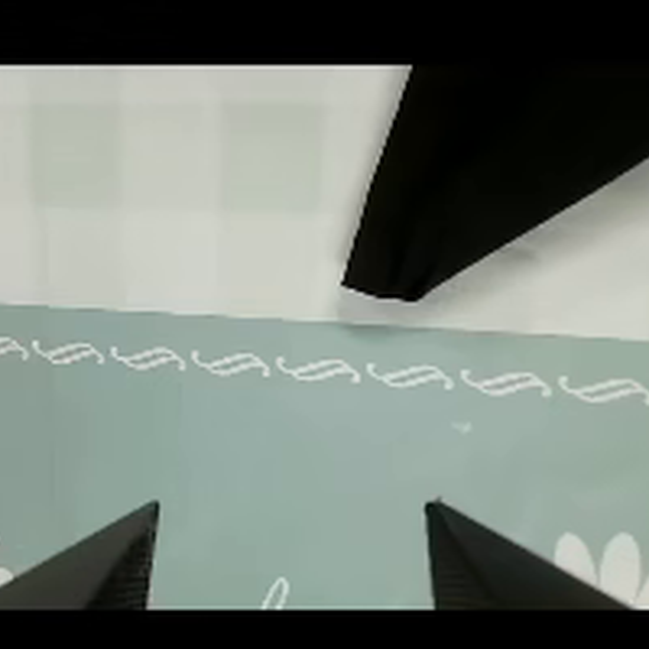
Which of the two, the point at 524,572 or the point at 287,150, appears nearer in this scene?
the point at 524,572

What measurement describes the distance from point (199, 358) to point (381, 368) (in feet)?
0.24

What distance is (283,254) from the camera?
28.7cm

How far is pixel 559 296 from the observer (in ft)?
0.90

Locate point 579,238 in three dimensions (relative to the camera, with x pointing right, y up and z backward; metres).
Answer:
(0.090, 0.030, -0.271)

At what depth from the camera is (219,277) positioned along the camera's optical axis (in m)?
0.29

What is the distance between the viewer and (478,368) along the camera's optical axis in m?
0.28

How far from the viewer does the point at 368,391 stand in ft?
0.95

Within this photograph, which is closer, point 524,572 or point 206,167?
point 524,572

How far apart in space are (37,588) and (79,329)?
0.602 ft

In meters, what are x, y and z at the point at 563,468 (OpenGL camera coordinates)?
(0.090, -0.055, -0.283)

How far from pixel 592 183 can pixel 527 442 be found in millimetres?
96

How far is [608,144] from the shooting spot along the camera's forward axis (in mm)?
260

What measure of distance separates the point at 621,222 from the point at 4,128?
235mm

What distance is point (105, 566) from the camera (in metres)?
0.15

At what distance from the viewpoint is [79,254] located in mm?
299

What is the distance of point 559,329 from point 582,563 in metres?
0.09

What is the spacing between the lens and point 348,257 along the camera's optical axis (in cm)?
28.4

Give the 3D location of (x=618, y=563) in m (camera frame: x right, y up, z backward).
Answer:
(0.111, -0.091, -0.284)

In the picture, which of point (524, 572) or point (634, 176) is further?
point (634, 176)

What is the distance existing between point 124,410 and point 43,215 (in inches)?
3.37
